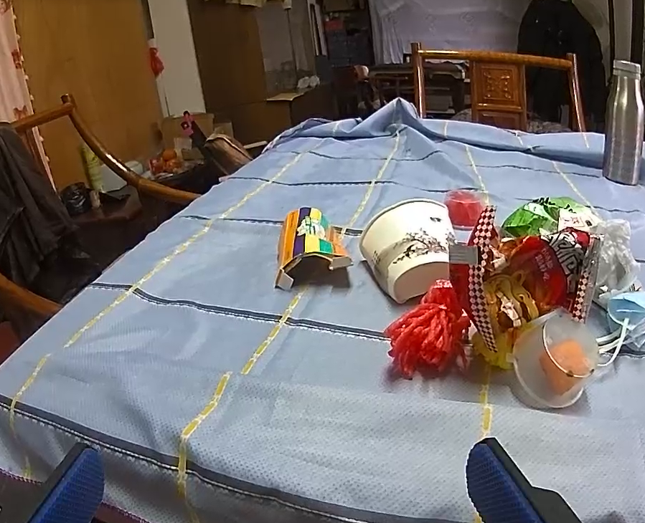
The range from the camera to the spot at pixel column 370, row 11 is 4747mm.
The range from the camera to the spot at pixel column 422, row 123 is 877mm.
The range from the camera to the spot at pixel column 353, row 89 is 3545mm.
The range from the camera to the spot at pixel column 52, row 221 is 893mm.
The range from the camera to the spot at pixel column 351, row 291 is 367mm.
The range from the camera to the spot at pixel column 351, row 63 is 5125mm.
